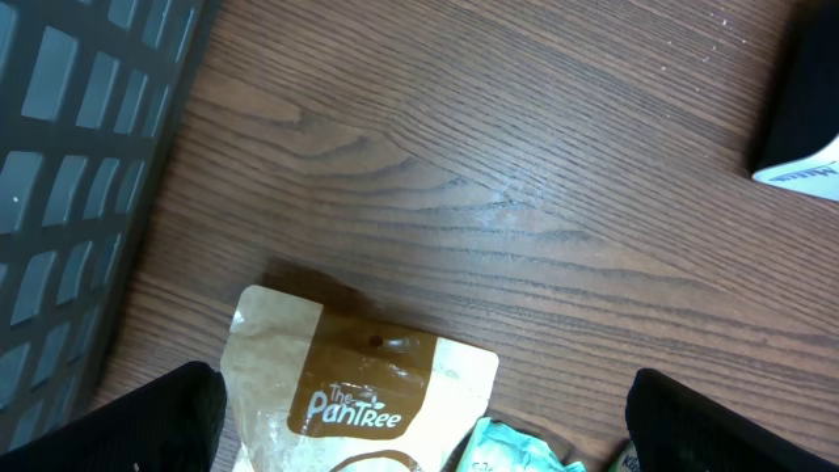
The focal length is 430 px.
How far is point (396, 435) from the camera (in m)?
0.240
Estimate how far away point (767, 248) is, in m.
0.268
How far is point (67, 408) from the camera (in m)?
0.206
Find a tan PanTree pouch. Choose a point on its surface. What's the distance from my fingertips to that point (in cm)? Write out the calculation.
Where the fingertips would meet: pixel (416, 387), depth ~ 9.5 cm
Tan PanTree pouch: pixel (359, 392), depth ~ 22.6 cm
Forward = object depth - fingertip depth = 22.6 - 9.5 = 13.1 cm
Right of the fingertips ~ -3.2 cm
Down from the fingertips ~ 4.9 cm
Straight-line distance = sqrt(forward**2 + right**2 + down**2) = sqrt(13.1**2 + (-3.2)**2 + 4.9**2) = 14.3 cm
